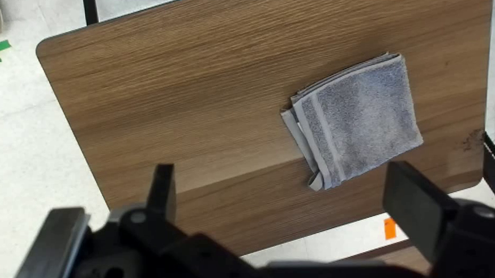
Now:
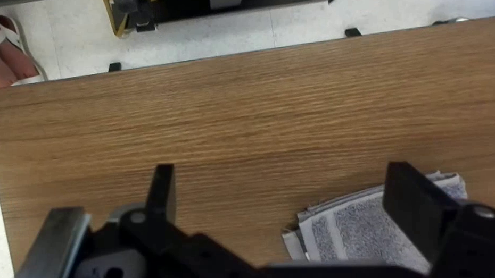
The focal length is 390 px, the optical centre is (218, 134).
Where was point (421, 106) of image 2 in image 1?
[376, 5]
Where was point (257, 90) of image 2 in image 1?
[255, 10]
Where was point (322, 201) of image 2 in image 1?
[307, 85]
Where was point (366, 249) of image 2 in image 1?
[339, 113]
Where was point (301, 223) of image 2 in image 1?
[294, 104]
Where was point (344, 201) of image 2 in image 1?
[323, 83]
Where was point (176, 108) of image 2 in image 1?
[194, 34]
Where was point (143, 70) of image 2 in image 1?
[164, 7]
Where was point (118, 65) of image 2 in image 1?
out of view
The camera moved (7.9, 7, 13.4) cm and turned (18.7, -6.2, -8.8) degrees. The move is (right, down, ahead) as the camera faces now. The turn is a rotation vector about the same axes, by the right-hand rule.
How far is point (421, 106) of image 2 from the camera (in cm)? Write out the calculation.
Same point in image 1: (376, 5)
Lens distortion: small
With the camera's turn undone = (376, 5) rotated by (-18.7, 6.2, 8.8) degrees = (428, 162)
Shift in y = 162 - 106 = 56 px
Pixels from centre = 162 - 134 = 28 px
Depth = (focal length * move down - pixels from centre * move ahead) / shift = (390 * 7 - 28 * 13.4) / 56 = (2730 - 375.2) / 56 = 2354.8 / 56 = 42.1 cm
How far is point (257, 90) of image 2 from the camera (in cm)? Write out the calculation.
Same point in image 1: (255, 10)
Lens distortion: small
With the camera's turn undone = (255, 10) rotated by (-18.7, 6.2, 8.8) degrees = (304, 150)
Shift in y = 150 - 90 = 60 px
Pixels from centre = 150 - 134 = 16 px
Depth = (focal length * move down - pixels from centre * move ahead) / shift = (390 * 7 - 16 * 13.4) / 60 = (2730 - 214.4) / 60 = 2515.6 / 60 = 41.9 cm
